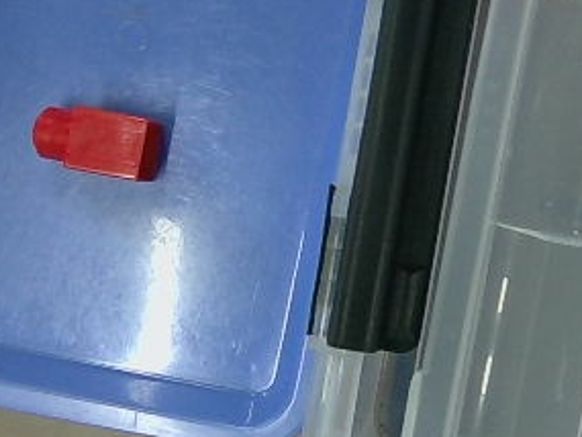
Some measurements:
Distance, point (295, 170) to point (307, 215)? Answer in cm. 2.4 cm
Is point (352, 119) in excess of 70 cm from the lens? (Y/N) N
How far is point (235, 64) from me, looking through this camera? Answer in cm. 49.7 cm
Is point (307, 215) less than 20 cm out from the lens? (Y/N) N
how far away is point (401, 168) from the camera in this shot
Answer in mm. 319 mm
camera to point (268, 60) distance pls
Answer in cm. 49.5 cm
